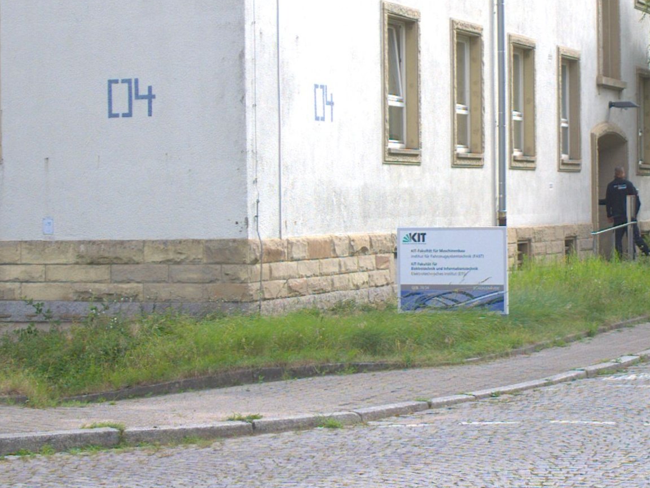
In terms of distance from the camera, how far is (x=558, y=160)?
1344 inches

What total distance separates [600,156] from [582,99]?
3.78ft

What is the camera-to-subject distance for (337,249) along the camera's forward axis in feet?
81.8

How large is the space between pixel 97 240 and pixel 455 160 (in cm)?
724

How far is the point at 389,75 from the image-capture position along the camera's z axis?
26.8 meters

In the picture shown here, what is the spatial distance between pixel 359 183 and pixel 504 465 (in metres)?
14.3

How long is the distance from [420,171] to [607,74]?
34.7 ft

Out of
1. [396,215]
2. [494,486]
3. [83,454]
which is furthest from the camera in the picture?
[396,215]

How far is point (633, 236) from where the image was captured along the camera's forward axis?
35.6 meters

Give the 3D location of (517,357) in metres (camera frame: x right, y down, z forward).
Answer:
(1.95, 1.14, 19.59)

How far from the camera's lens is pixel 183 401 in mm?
16386

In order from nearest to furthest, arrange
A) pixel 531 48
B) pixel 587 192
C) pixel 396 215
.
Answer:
1. pixel 396 215
2. pixel 531 48
3. pixel 587 192

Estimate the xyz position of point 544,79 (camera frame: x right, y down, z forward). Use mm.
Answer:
(3835, -2847, 33761)

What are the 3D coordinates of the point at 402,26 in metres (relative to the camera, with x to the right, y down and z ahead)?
(1.09, -3.02, 27.11)

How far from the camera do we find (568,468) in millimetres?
11459

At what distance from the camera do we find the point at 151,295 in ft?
77.3

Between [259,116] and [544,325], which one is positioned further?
[259,116]

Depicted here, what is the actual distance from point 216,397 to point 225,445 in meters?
3.50

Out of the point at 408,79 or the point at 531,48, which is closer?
the point at 408,79

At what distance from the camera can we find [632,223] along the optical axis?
37866 millimetres

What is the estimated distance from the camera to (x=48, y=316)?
24.1 m

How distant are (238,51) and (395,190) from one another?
4.61m

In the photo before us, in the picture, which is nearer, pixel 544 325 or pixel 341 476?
pixel 341 476
